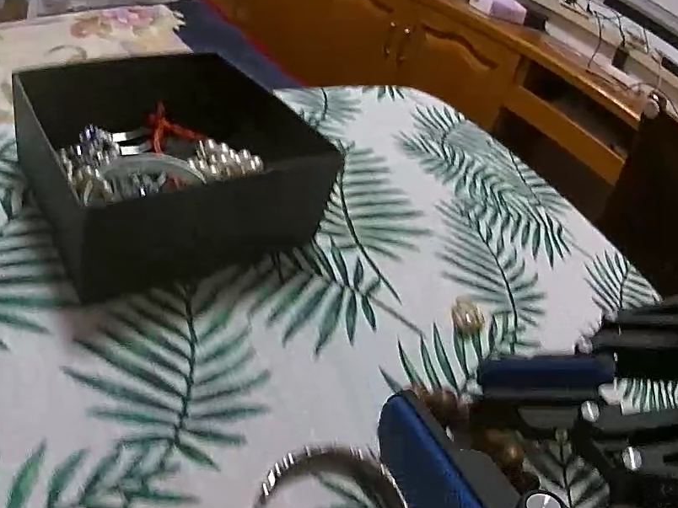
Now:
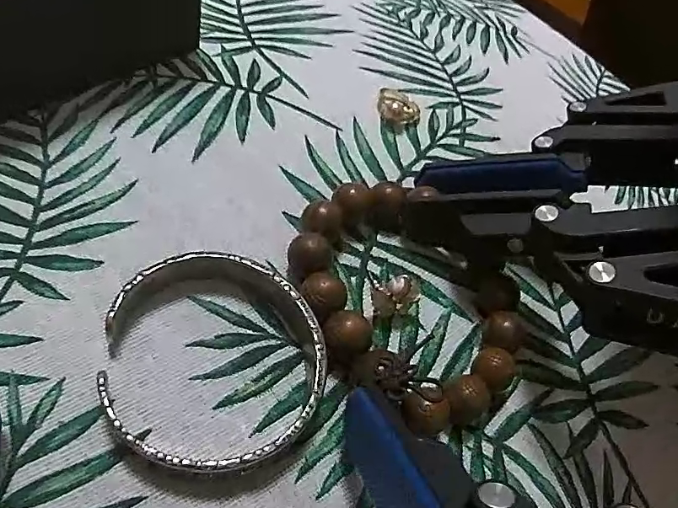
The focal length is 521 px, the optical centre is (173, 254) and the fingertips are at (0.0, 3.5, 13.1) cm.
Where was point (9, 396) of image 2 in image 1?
out of view
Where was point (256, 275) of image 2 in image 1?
[367, 466]
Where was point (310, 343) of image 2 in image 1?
out of view
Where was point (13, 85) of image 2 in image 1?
[169, 261]
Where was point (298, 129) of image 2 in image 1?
[392, 333]
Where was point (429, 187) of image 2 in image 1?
[494, 385]
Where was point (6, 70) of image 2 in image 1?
[169, 250]
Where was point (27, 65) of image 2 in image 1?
[186, 248]
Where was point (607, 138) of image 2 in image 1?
[632, 345]
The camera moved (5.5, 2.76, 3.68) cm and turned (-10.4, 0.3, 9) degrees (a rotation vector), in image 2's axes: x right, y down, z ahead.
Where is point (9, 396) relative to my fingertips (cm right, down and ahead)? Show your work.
In image 1: out of view, so can't triangulate
Depth by eye ≈ 12.8 cm
Right of the camera ≈ -4.3 cm
Down from the camera ≈ 3.7 cm
From the fingertips = (right, down, depth) - fingertips = (-4.3, 3.7, 12.8) - (0.0, 3.5, 13.1) = (-4.3, 0.2, -0.3) cm
Between the fingers? maybe
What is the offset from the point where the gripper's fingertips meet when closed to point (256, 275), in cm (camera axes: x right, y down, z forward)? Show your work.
In image 1: (367, 466)
Lens distortion: too large to triangulate
Depth by eye ≈ 14.4 cm
Right of the camera = (x - centre x) · depth / focal length = (256 - 173) · 14.4 / 521 = 2.3 cm
Down from the camera = (y - centre y) · depth / focal length = (275 - 254) · 14.4 / 521 = 0.6 cm
From the fingertips = (right, down, depth) - fingertips = (2.3, 0.6, 14.4) - (0.0, 3.5, 13.1) = (2.3, -2.9, 1.3) cm
Between the fingers? no
